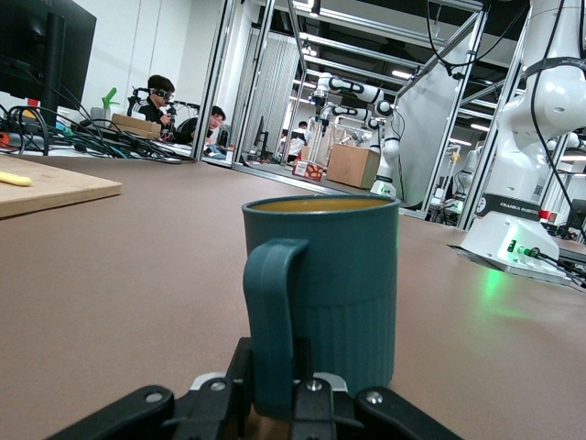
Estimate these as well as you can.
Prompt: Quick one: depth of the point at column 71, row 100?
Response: Approx. 115 cm

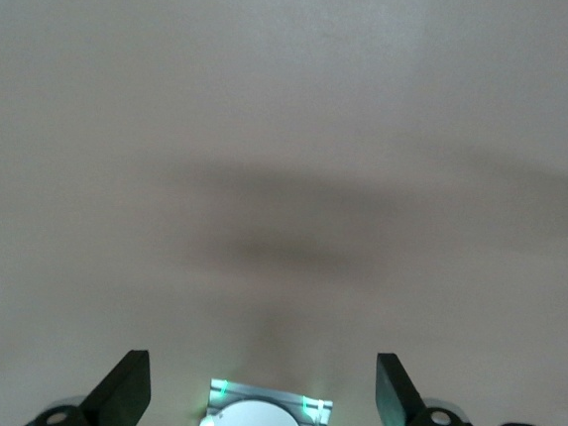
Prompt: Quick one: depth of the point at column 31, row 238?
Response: Approx. 55 cm

